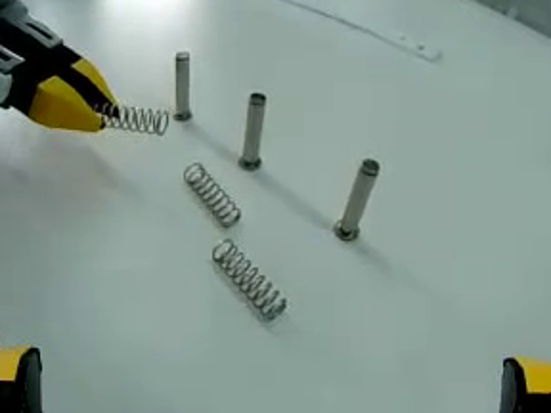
Of point x=115, y=203 and point x=201, y=130, the more distant from the viewpoint is point x=201, y=130.
The camera sees point x=136, y=333 at a depth of 19.7 centimeters.
The distance between the lens and point x=400, y=83 is 44.3 centimeters.
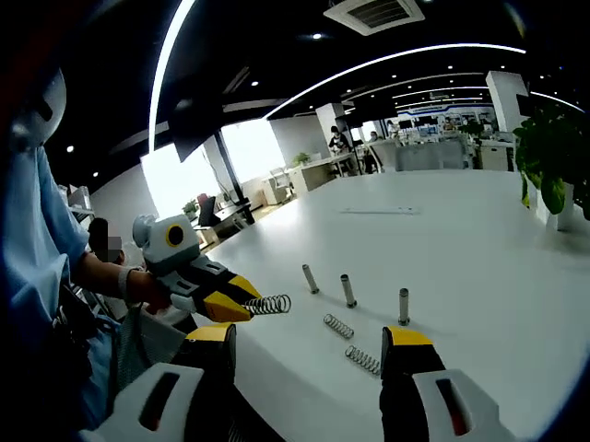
Of point x=361, y=396 and point x=300, y=140, the more distant from the viewpoint is point x=300, y=140.
The camera sees point x=235, y=142 at a depth of 423.8 centimeters.
The distance between the lens and point x=142, y=179 is 308.9 centimeters.
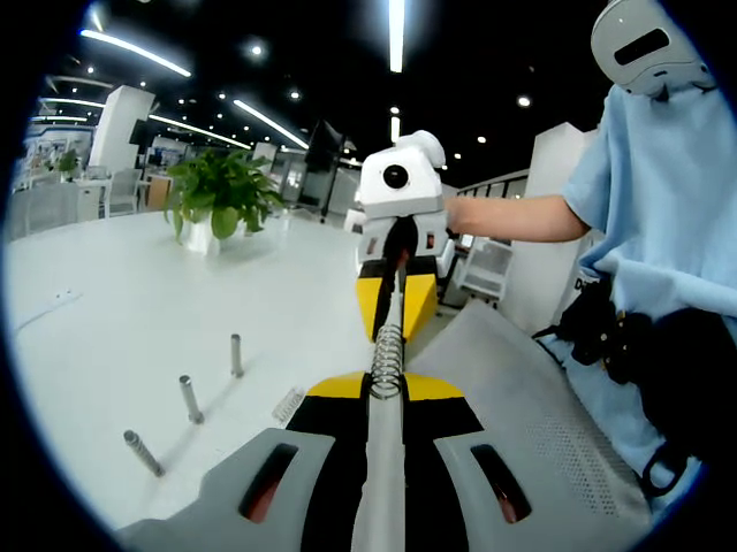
Of point x=265, y=125 and point x=278, y=311, the more distant from the viewpoint is point x=265, y=125.
The camera sees point x=501, y=368 at a depth of 23.4 centimeters.
The distance between the lens and point x=524, y=378 is 20.3 centimeters.
